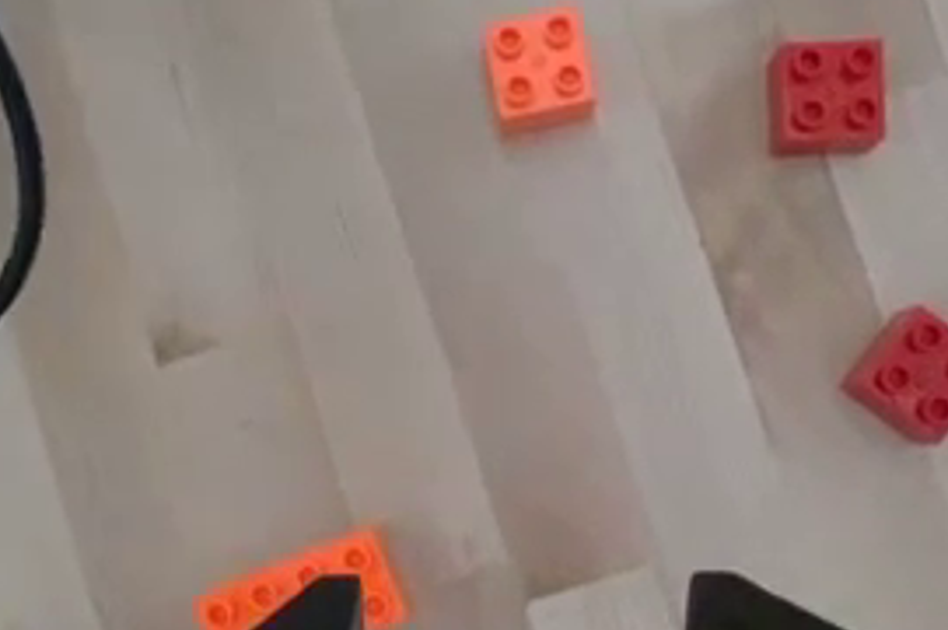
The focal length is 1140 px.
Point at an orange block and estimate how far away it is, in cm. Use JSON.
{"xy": [536, 43], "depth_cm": 36.4}
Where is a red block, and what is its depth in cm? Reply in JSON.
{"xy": [918, 383], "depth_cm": 35.4}
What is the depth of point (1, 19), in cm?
39.9
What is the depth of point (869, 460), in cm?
37.0
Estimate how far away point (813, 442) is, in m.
0.37
